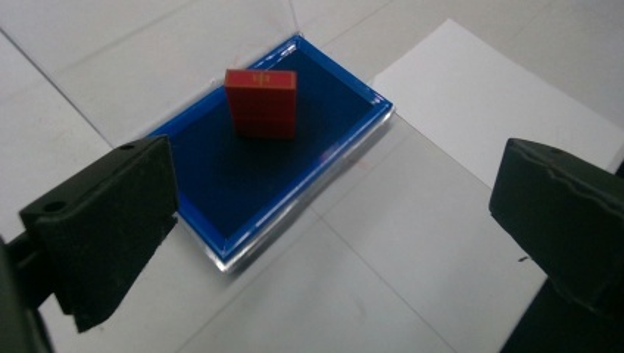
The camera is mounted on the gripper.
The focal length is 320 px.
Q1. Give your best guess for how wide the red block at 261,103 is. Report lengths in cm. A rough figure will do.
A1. About 3 cm.

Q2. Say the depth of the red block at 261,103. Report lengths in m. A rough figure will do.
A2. About 0.15 m.

